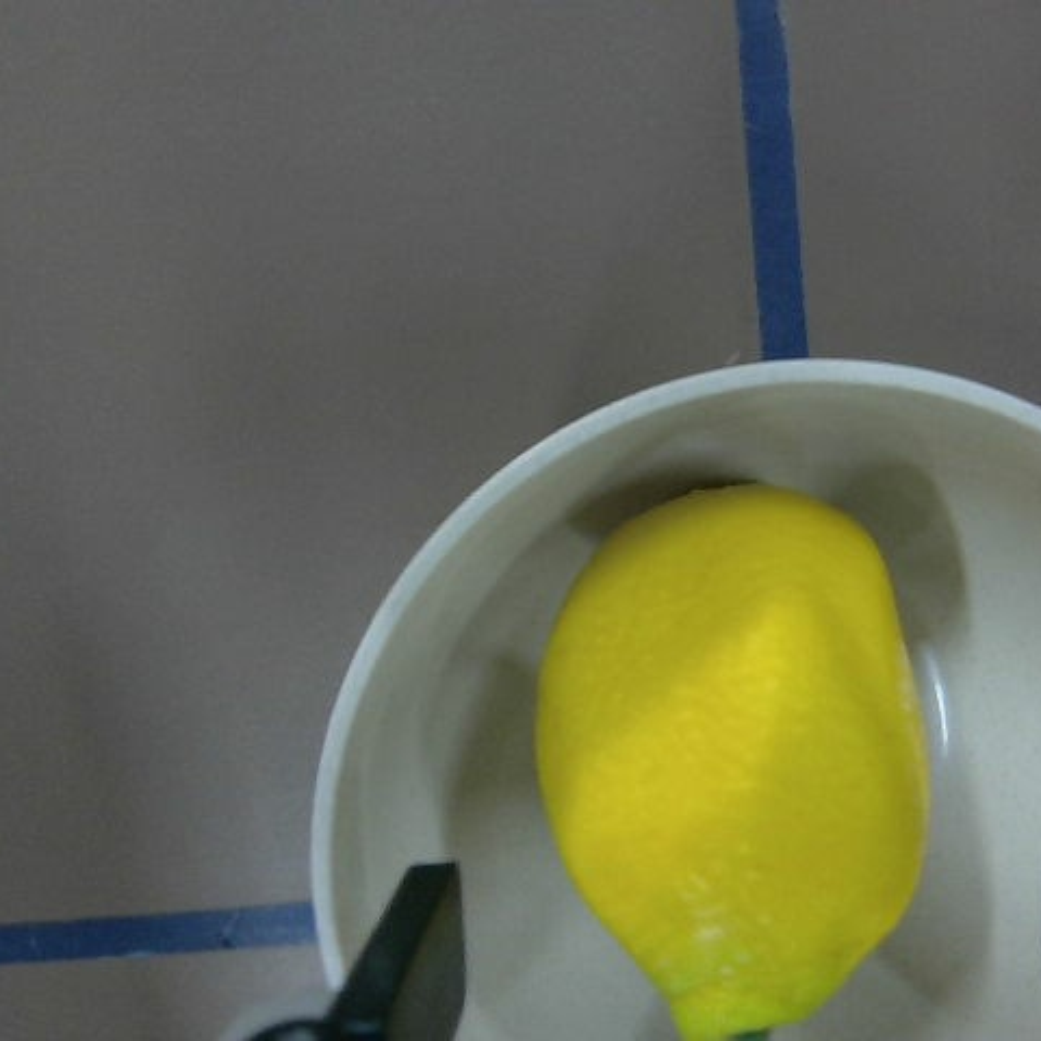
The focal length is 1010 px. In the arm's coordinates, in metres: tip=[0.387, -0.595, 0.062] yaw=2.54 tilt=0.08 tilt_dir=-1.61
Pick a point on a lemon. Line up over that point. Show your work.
Lemon: at (729, 736)
Going straight down, the gripper lands at: (748, 881)
Offset right in the image ≈ -0.002 m
Offset up in the image ≈ 0.023 m
Image right, in the arm's axes = (cos(yaw), sin(yaw)) = (cos(2.54), sin(2.54)) = (-0.824, 0.566)
Image up, in the arm's axes = (-sin(yaw), cos(yaw)) = (-0.566, -0.824)
Move = offset right × image right + offset up × image up = -0.002 × (-0.824, 0.566) + 0.023 × (-0.566, -0.824) = (-0.011, -0.020) m
Target = tip + move = (0.387, -0.595) + (-0.011, -0.020) = (0.376, -0.615) m
Length of the move = √((-0.011)² + (-0.020)²) = 0.023 m
Lined up before the move (within 0.02 m)? 0.023 ≥ 0.02, so no
